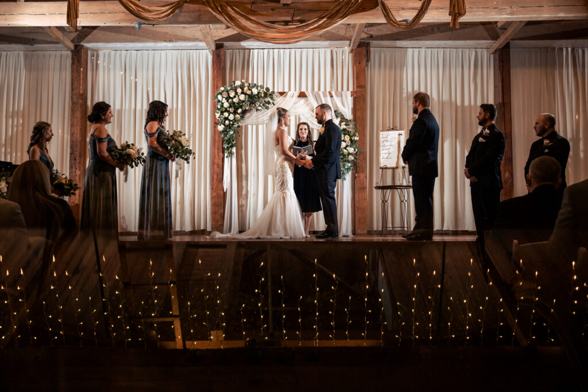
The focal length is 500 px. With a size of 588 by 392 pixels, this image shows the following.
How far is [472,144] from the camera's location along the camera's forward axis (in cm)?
570

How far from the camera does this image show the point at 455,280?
3.35 metres

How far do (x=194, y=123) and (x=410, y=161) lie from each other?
4171mm

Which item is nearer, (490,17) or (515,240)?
(515,240)

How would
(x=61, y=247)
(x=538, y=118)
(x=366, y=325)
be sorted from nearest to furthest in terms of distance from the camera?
(x=366, y=325) < (x=61, y=247) < (x=538, y=118)

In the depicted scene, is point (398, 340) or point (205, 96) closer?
point (398, 340)

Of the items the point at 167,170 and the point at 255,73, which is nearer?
the point at 167,170

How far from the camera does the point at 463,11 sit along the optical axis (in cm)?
501

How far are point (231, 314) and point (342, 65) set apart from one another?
6.14 meters

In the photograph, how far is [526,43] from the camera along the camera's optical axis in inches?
322

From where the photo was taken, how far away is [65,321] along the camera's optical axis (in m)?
2.96

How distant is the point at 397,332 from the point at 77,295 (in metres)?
2.00

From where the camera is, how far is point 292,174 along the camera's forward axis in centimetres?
698

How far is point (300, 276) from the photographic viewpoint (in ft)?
11.3

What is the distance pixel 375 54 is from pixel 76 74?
499cm

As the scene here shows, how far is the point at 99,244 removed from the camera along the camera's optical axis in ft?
14.3

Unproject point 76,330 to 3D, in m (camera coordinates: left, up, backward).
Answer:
(1.28, -0.79, -2.90)

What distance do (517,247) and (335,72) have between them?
568 cm

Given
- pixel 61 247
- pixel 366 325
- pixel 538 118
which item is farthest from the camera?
pixel 538 118

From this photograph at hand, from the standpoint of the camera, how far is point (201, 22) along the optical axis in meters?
6.83

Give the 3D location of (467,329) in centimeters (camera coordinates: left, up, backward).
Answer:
(-103, -79, -293)

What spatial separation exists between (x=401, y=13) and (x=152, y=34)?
4099mm

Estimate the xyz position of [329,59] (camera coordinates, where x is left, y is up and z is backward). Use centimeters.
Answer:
(-61, 230, -835)
